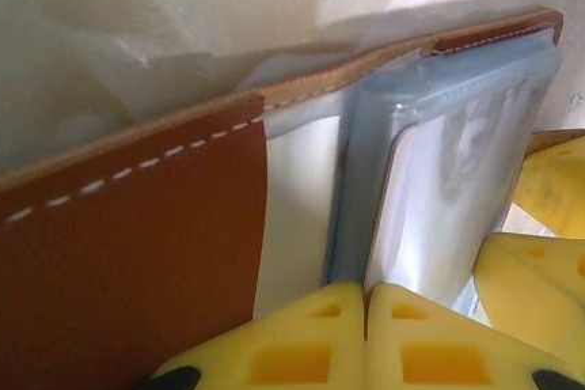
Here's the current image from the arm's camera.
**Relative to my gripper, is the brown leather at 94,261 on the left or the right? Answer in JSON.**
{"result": "left"}

